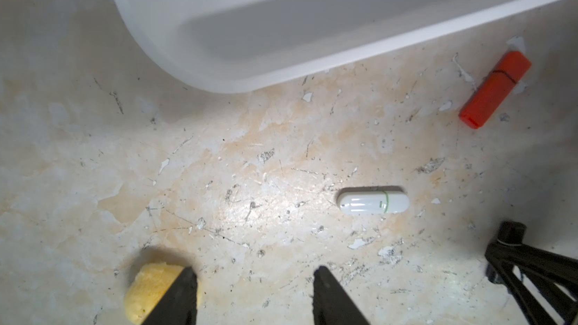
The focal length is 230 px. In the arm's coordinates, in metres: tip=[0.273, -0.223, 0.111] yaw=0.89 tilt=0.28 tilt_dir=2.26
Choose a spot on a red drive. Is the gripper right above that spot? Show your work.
Red drive: pixel (515, 64)
Spot straight below the gripper: (257, 186)
Offset right in the image ~ 0.188 m
Offset up in the image ~ 0.088 m
Image right, in the arm's axes = (cos(yaw), sin(yaw)) = (cos(0.89), sin(0.89)) = (0.629, 0.777)
Image up, in the arm's axes = (-sin(yaw), cos(yaw)) = (-0.777, 0.629)
Move = offset right * image right + offset up * image up = 0.188 * (0.629, 0.777) + 0.088 * (-0.777, 0.629) = (0.050, 0.201) m
Target = tip + move = (0.273, -0.223) + (0.050, 0.201) = (0.323, -0.022) m
Length of the move = sqrt(0.050**2 + 0.201**2) = 0.207 m
Lined up (within 0.02 m)? 0.207 >= 0.02, so no
